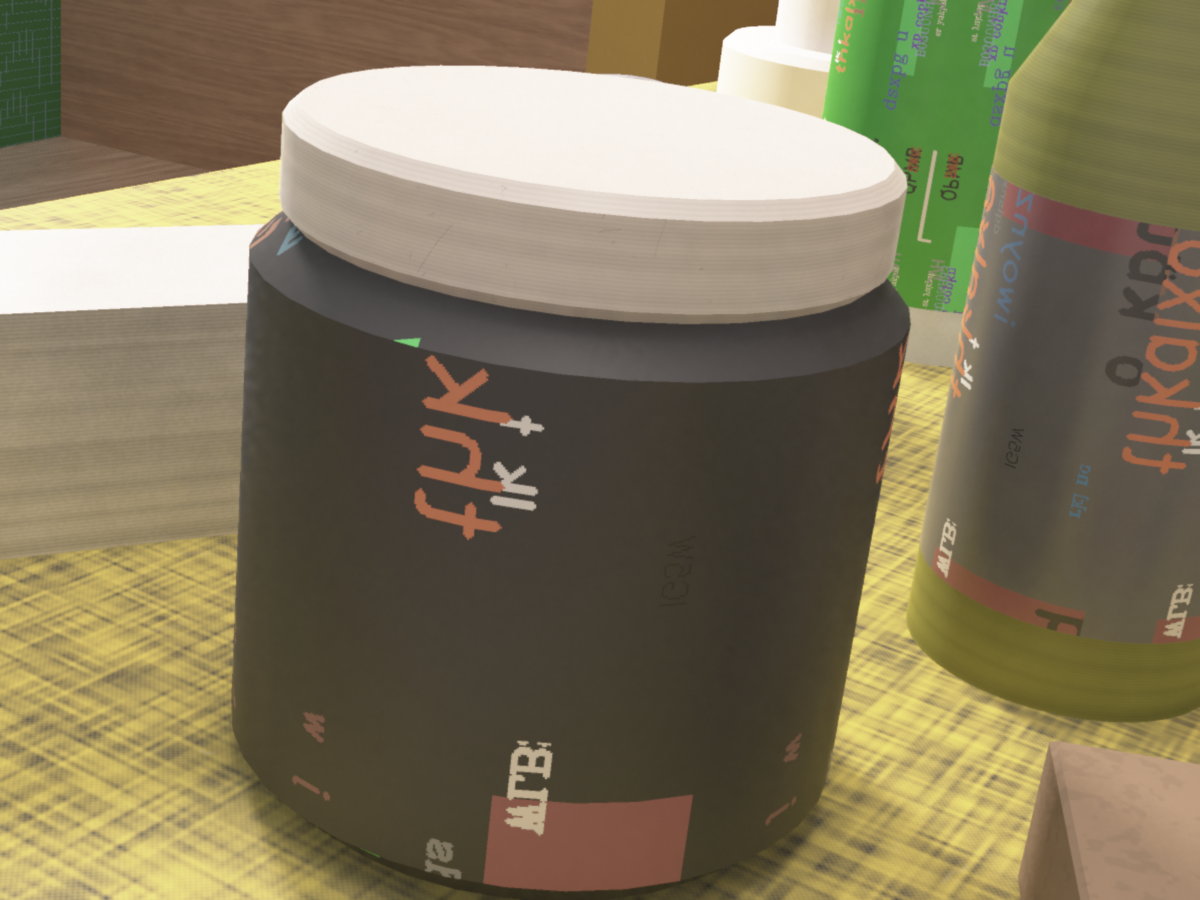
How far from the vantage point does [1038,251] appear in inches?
11.01

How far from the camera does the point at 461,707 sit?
21.7 centimetres

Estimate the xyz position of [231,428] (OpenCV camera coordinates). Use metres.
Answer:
(-0.066, -0.004, 0.319)

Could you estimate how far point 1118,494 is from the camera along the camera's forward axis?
28.3 cm

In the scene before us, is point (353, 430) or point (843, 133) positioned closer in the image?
point (353, 430)

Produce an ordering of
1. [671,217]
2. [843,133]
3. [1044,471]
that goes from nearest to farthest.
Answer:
1. [671,217]
2. [843,133]
3. [1044,471]

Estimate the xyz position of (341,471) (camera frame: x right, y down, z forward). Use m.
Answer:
(-0.031, 0.003, 0.215)

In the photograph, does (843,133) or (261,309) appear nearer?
(261,309)

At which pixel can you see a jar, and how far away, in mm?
(559, 471), 205 mm

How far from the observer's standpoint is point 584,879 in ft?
0.742

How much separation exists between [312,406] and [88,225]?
318 mm

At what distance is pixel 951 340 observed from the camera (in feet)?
1.541

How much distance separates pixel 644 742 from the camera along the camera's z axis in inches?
8.66

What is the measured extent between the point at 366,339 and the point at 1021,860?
0.405 ft

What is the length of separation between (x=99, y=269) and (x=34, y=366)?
29 millimetres

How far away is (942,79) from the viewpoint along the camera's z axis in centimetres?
44.6

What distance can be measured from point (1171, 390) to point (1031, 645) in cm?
4.9

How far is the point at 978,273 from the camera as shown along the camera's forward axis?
296mm
